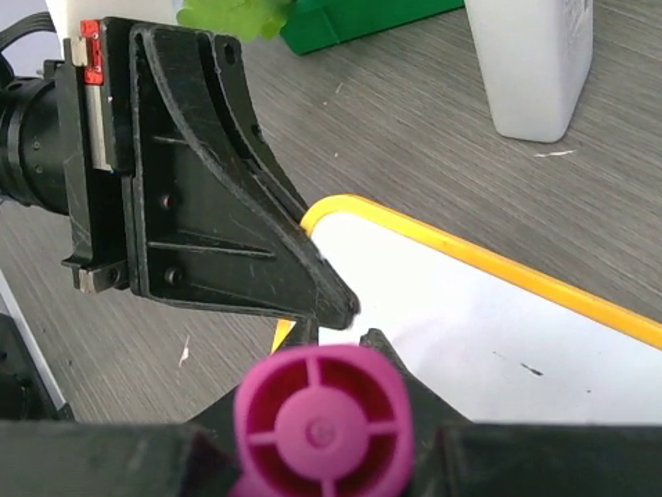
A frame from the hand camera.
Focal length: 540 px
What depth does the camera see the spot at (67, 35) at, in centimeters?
Approximately 18.2 cm.
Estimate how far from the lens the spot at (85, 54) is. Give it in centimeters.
Approximately 17.8 cm.
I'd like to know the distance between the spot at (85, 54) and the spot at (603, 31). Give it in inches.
Approximately 13.4 in.
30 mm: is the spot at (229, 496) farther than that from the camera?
Yes.
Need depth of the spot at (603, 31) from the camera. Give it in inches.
Approximately 14.6 in.
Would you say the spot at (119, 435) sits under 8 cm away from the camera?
Yes.
